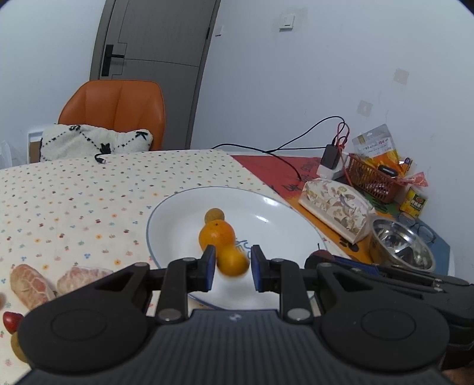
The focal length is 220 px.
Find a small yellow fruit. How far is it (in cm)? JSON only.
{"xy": [233, 262], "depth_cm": 13.2}
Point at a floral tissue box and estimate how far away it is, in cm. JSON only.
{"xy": [336, 203], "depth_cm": 34.6}
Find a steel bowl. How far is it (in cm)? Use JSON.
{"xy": [394, 243], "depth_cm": 30.8}
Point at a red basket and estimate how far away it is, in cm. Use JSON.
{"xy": [372, 181], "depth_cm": 57.4}
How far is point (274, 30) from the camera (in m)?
0.922
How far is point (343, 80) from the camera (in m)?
0.706
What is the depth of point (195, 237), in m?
0.259
